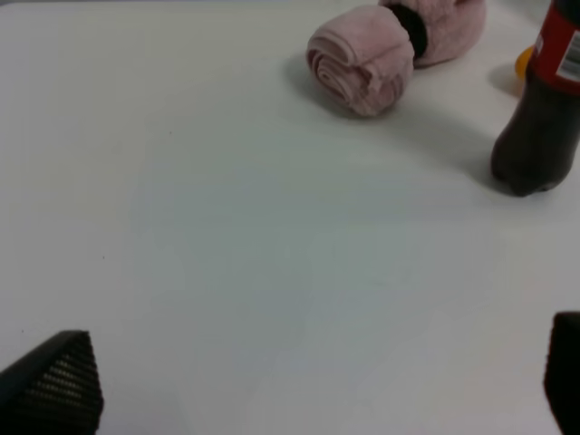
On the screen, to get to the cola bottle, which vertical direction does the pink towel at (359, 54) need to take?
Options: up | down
down
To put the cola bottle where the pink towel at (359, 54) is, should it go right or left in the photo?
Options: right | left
left
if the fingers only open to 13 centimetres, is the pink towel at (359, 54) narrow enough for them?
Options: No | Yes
Yes
